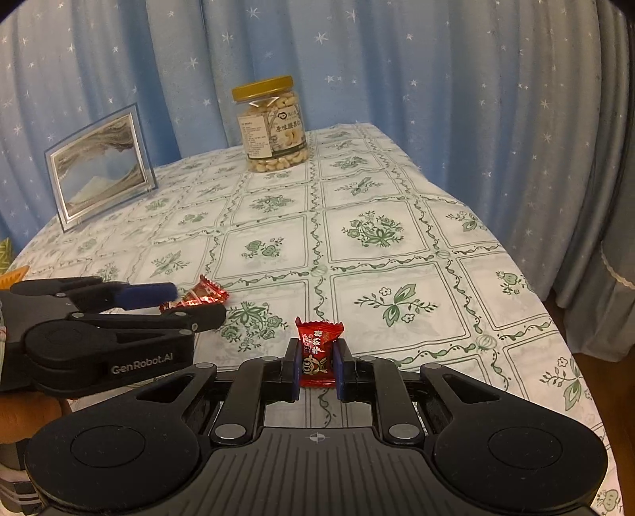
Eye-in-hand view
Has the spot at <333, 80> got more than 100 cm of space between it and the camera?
No
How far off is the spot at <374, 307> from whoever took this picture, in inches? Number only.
7.8
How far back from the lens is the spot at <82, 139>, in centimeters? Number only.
37.4
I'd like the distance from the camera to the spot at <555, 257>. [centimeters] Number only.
87.8
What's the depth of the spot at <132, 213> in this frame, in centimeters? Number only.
41.1
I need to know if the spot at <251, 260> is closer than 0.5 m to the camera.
Yes
